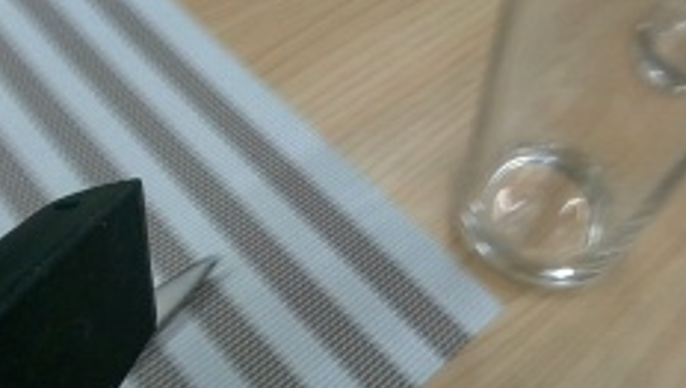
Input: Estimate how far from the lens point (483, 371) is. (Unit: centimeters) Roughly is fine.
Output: 18 cm
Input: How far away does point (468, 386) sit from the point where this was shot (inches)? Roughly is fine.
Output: 7 in
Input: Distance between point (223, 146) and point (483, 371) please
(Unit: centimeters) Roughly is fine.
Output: 11 cm
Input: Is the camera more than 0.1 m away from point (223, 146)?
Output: yes
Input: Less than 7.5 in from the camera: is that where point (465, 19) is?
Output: no
